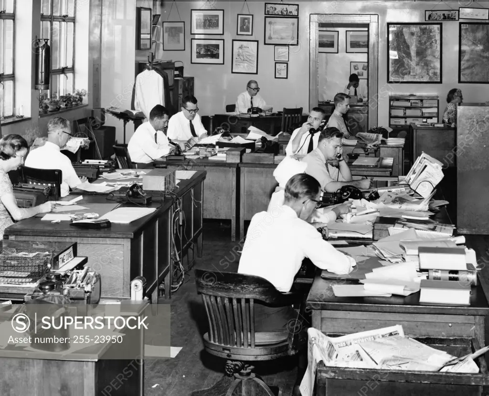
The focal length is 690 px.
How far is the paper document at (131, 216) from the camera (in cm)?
472.9
